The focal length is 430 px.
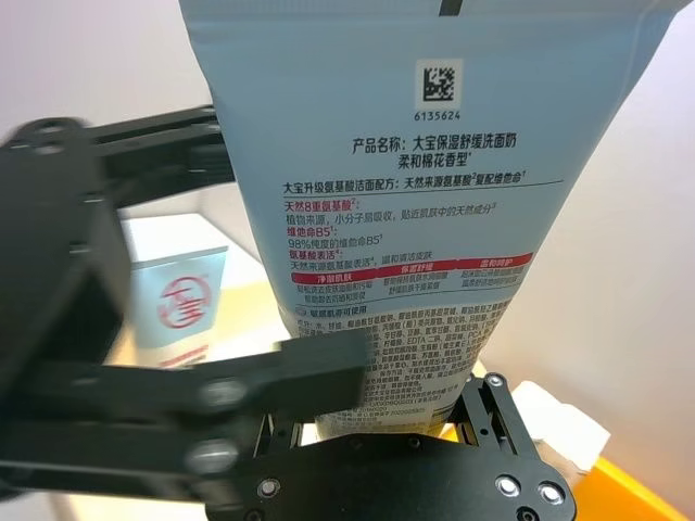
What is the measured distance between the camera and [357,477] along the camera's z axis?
0.363 ft

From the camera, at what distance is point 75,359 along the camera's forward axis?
80 mm

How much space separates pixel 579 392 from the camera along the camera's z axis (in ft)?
1.21

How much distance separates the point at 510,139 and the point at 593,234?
1.034ft

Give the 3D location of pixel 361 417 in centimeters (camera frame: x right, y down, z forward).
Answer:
(0.3, 4.6, 12.4)

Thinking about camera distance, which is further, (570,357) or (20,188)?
(570,357)

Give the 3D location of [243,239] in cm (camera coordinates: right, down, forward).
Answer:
(-17.2, -3.4, 69.6)

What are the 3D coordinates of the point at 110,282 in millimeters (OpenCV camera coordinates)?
(-52, 5, 91)

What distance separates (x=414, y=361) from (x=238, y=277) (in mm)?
563

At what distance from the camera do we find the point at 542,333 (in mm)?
385

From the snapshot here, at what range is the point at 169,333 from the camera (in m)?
0.30

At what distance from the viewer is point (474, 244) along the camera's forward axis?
3.52 inches

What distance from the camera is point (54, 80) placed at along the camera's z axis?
1.940 ft

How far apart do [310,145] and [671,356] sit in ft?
1.19

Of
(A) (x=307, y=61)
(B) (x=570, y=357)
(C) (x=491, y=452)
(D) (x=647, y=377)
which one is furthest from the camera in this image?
(B) (x=570, y=357)

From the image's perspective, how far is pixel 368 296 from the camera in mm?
95

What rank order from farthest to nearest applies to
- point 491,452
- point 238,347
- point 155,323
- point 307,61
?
point 238,347
point 155,323
point 491,452
point 307,61

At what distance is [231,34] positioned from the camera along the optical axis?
0.06 meters

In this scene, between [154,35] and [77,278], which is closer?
[77,278]

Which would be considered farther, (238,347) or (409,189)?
(238,347)

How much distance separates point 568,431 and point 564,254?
142 millimetres

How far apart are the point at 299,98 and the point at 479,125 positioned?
0.03 m

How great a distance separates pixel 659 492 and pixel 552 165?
1.272ft
